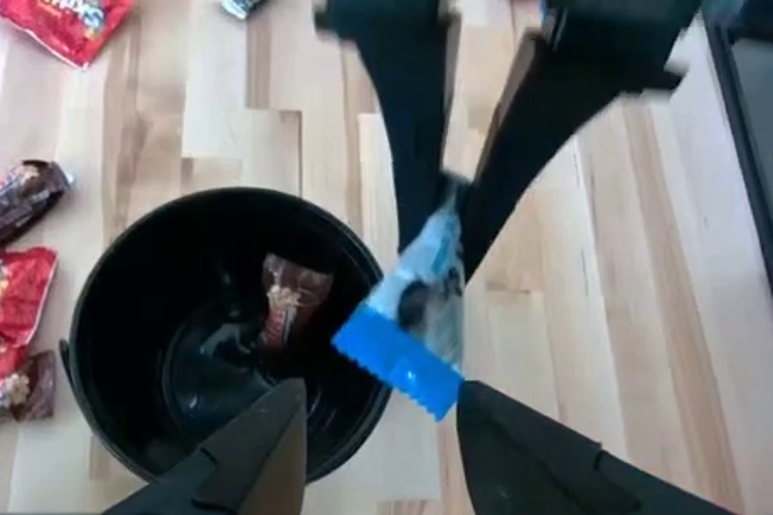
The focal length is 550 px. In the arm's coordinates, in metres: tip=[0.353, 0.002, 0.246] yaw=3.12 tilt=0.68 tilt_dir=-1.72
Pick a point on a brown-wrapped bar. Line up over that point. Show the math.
Brown-wrapped bar: pixel (293, 302)
Going straight down, the gripper lands at: (328, 452)
Error right in the image: about -0.017 m
Error up in the image: about 0.085 m
Image right, in the arm's axes = (cos(yaw), sin(yaw)) = (cos(3.12), sin(3.12)) = (-1.000, 0.022)
Image up, in the arm's axes = (-sin(yaw), cos(yaw)) = (-0.022, -1.000)
Move = error right * image right + error up * image up = -0.017 * (-1.000, 0.022) + 0.085 * (-0.022, -1.000) = (0.015, -0.085) m
Goal = tip + move = (0.353, 0.002) + (0.015, -0.085) = (0.368, -0.083) m
Distance to move = sqrt(0.015^2 + (-0.085)^2) = 0.086 m
Already lined up (within 0.02 m)? 0.086 >= 0.02, so no
